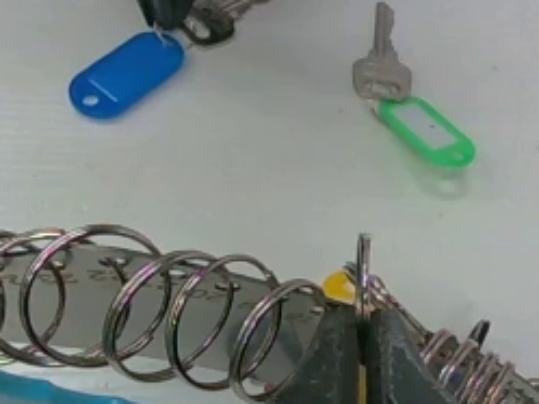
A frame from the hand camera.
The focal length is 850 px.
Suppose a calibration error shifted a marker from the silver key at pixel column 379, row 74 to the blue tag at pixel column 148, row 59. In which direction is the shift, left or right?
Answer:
Left.
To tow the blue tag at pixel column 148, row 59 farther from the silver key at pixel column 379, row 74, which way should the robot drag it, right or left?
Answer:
Left.
